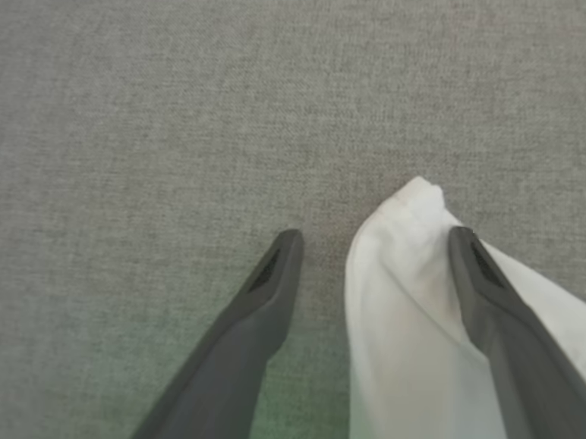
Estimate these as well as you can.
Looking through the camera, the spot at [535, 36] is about 4.0 inches away.
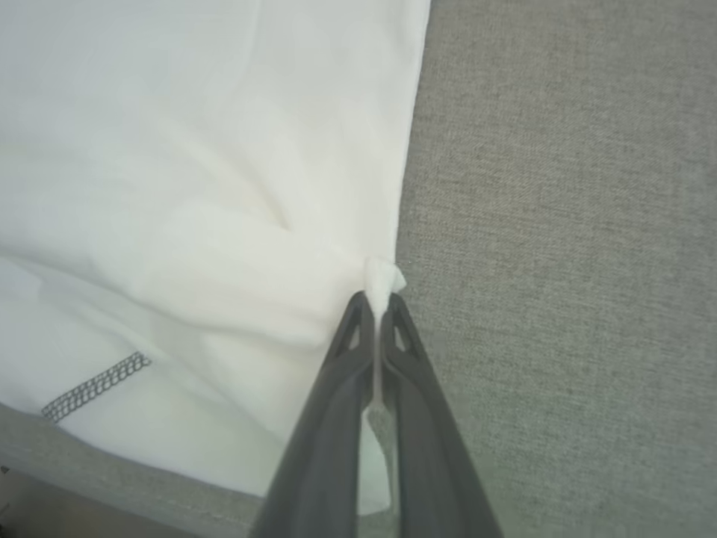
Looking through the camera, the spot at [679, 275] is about 4.8 inches away.
